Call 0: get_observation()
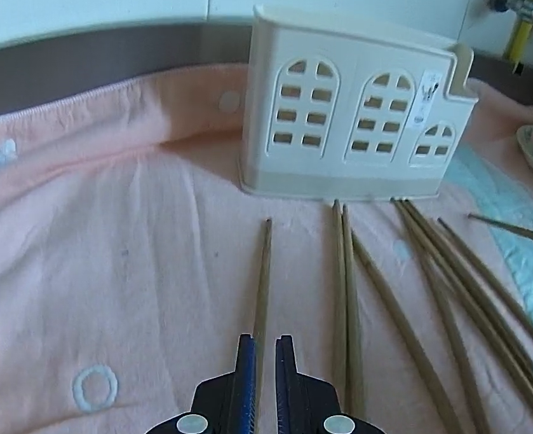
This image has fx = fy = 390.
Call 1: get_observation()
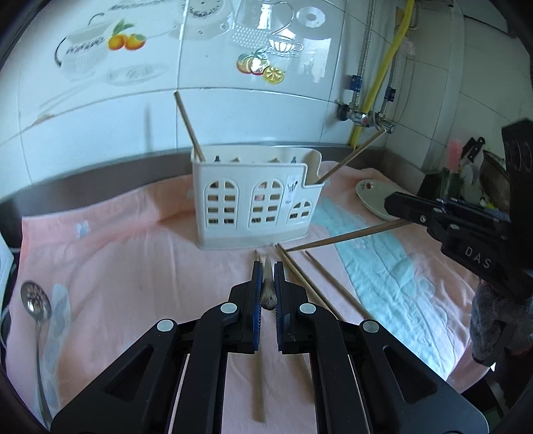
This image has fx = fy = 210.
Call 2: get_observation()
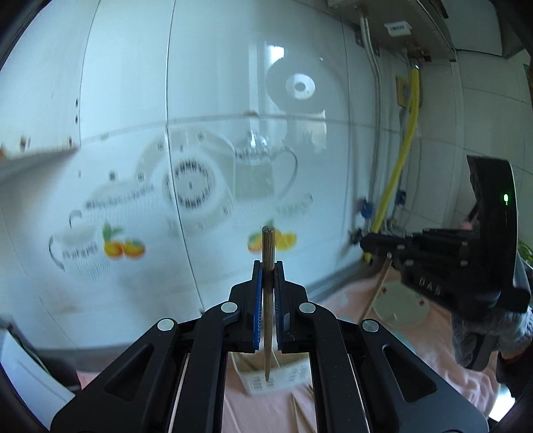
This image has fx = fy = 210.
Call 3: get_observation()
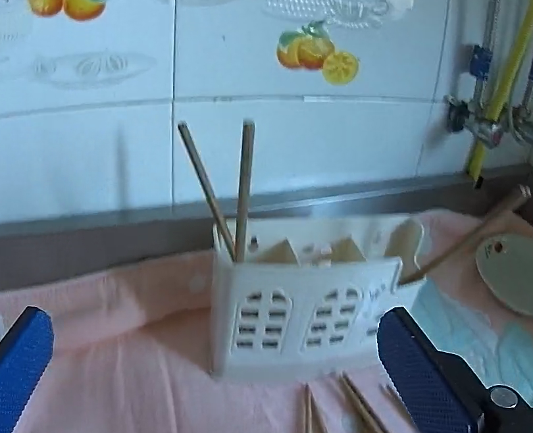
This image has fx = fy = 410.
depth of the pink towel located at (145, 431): 11.8 in
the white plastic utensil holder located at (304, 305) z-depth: 12.6 in
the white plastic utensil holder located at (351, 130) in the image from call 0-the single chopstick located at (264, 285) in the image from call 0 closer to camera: the single chopstick
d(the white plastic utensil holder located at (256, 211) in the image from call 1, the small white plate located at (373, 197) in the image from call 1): 15.1 in
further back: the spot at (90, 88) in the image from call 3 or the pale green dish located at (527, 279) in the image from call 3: the pale green dish located at (527, 279) in the image from call 3
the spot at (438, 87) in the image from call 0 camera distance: 10.7 in
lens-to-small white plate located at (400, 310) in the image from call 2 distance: 17.8 in
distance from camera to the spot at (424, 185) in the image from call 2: 19.8 in
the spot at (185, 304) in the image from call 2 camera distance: 12.4 in
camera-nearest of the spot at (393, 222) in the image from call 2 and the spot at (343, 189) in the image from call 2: the spot at (343, 189) in the image from call 2
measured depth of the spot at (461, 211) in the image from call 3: 22.6 in
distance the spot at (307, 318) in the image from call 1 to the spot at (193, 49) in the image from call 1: 14.6 in
